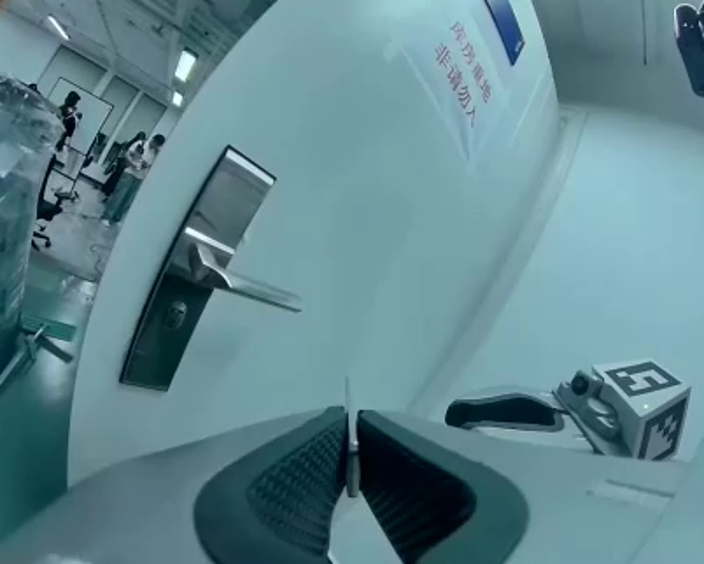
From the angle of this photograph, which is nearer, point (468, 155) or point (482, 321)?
point (468, 155)

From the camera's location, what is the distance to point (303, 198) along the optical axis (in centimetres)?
33.6

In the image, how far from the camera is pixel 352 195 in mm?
379

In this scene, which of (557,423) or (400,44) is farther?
(400,44)

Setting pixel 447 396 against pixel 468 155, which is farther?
pixel 447 396

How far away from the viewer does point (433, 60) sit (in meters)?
0.356

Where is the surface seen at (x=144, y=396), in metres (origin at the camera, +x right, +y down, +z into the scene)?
(-0.293, 0.162, 0.298)

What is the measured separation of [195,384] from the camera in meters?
0.342

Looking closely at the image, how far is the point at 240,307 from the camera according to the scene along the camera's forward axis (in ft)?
1.125

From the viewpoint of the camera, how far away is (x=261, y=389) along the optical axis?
422 mm

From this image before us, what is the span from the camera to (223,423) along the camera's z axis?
398mm

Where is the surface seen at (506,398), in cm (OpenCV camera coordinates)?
(13.5, 10.1, 20.0)

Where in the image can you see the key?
(352, 470)

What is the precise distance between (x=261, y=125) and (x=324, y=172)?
0.336 ft

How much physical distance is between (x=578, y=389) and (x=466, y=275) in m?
0.529

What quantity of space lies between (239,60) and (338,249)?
28.0 cm

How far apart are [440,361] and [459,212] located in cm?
48.7

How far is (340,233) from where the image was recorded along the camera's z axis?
393 mm
